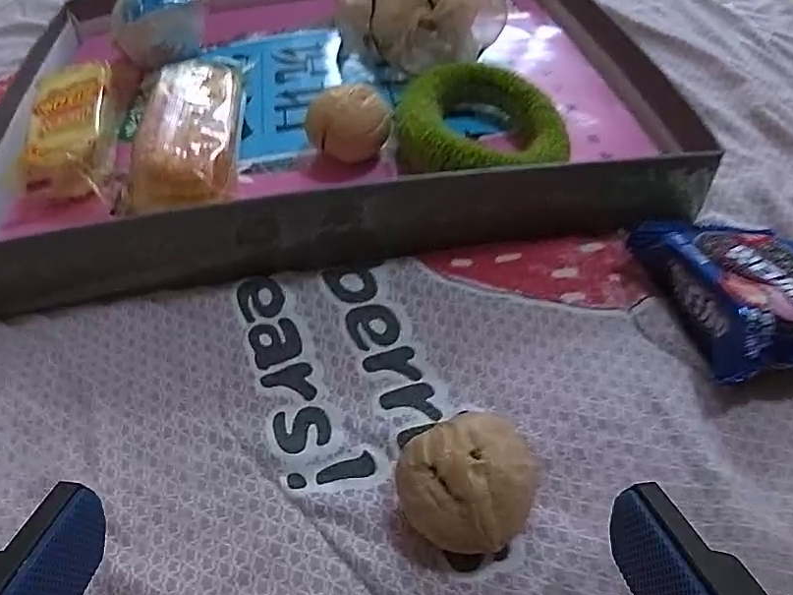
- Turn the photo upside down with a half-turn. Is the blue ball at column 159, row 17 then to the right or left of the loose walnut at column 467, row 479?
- Right.
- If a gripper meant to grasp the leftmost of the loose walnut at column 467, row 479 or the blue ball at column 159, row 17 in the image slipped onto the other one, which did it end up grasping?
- The loose walnut.
